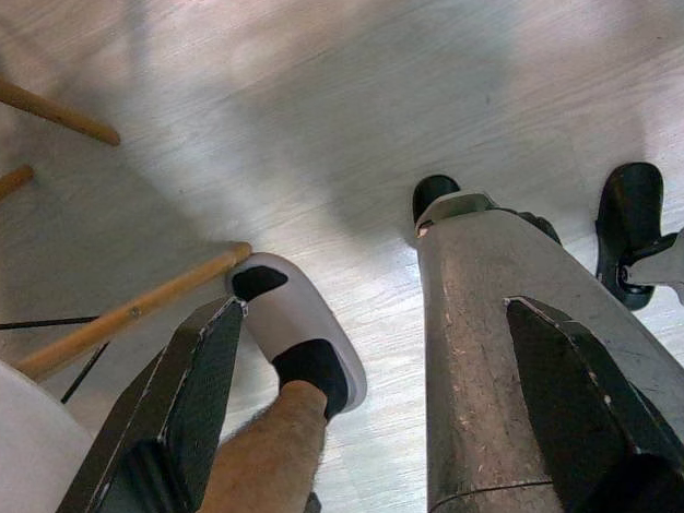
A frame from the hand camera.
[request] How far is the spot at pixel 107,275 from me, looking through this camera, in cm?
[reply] 67.3
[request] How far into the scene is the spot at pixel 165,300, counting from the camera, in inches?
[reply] 19.0
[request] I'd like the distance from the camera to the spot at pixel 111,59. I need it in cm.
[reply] 58.5
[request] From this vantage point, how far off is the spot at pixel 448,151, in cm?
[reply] 56.9
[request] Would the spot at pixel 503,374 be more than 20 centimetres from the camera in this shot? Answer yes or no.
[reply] no
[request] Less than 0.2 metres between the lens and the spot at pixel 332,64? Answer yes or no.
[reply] no
